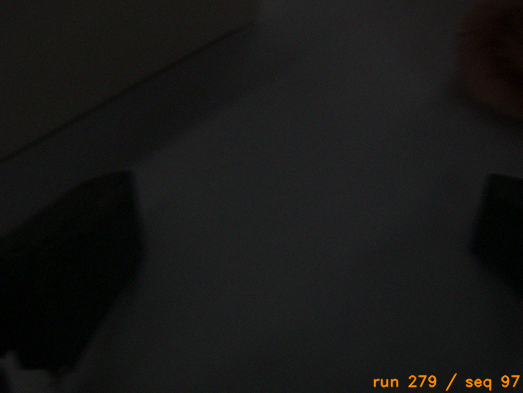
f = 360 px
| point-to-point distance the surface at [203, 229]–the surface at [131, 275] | 2.2 centimeters |
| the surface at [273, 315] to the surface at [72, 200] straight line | 5.3 centimeters |
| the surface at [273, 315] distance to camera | 8.9 centimeters |
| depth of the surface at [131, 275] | 8.5 centimeters |
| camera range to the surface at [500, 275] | 7.4 centimeters |
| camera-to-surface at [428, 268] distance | 9.3 centimeters |
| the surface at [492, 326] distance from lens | 8.0 centimeters |
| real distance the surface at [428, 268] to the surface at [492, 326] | 2.0 centimeters |
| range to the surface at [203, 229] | 9.9 centimeters |
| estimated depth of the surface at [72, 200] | 7.5 centimeters |
